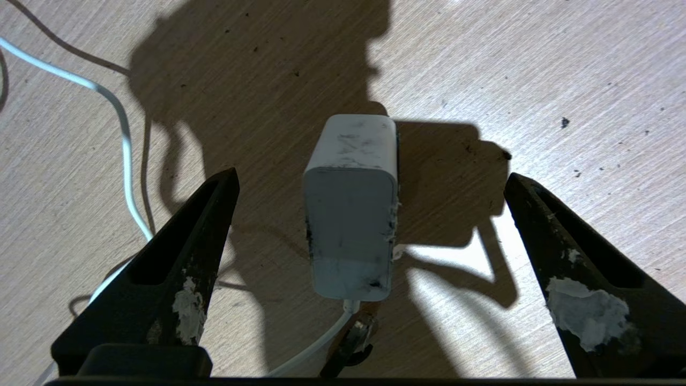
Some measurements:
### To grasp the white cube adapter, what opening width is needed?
2.7 centimetres

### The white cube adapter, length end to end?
6.4 centimetres

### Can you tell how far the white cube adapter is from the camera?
10.0 centimetres

